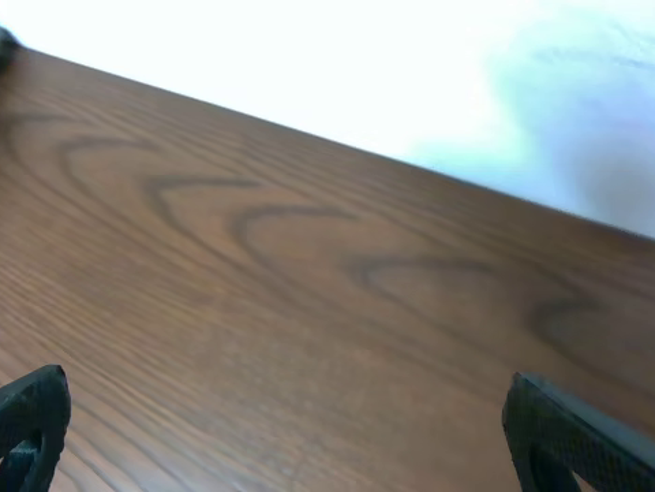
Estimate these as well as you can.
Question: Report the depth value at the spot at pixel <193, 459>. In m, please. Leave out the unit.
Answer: 0.302

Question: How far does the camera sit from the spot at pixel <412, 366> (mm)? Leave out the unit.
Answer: 322

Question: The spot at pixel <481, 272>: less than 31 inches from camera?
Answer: yes

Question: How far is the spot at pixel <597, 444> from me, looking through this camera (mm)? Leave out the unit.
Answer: 72

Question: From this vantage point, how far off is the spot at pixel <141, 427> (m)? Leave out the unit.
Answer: 0.312

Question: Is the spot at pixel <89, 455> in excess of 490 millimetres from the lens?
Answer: no

